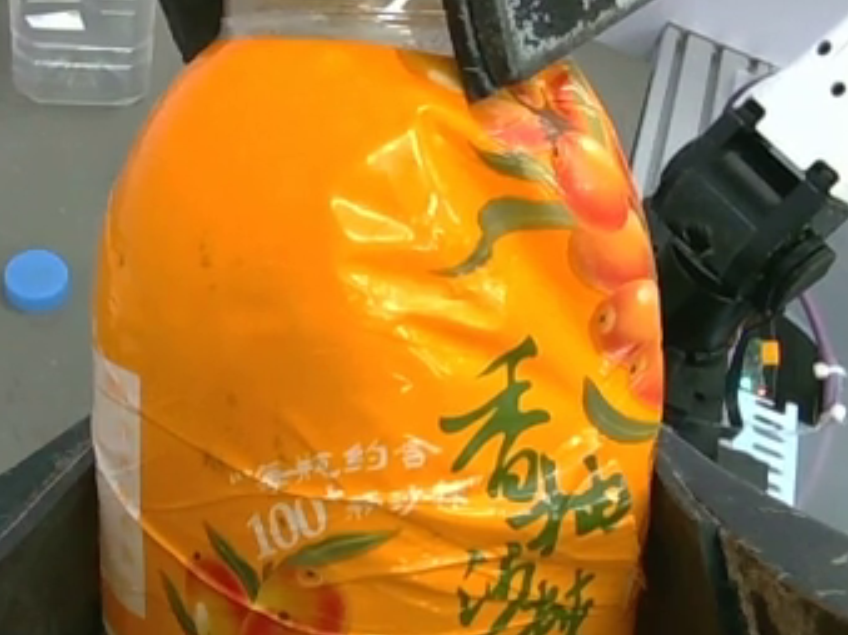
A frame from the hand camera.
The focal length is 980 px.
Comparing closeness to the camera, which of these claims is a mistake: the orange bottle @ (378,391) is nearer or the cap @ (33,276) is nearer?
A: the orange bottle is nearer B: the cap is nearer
B: the cap is nearer
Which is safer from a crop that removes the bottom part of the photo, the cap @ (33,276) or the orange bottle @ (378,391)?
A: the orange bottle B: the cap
B: the cap
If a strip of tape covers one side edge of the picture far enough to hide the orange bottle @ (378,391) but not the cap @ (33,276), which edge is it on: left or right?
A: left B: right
B: right
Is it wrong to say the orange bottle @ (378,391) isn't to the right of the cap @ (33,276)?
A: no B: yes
B: yes
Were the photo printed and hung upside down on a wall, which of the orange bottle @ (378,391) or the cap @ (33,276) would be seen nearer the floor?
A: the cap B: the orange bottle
A: the cap
